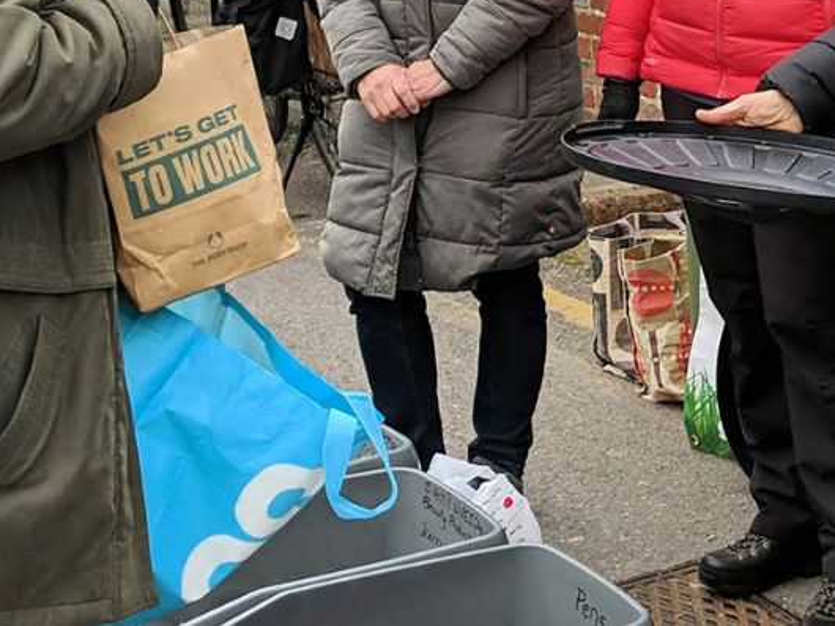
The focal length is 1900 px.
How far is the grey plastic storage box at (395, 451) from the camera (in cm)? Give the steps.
Edges: (348, 470), (419, 464)
Physical size ≈ 12.0 cm
Size in the image = √((419 - 348)² + (470 - 464)²) = 71 px
Distance from the camera = focal length · physical size / size in the image = 1900 · 12.0 / 71 = 321.1 cm
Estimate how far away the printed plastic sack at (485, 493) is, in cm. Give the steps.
Edges: (437, 454), (543, 542)
Physical size ≈ 27.0 cm
Size in the image = √((543 - 437)² + (542 - 454)²) = 138 px
Distance from the camera = focal length · physical size / size in the image = 1900 · 27.0 / 138 = 371.7 cm
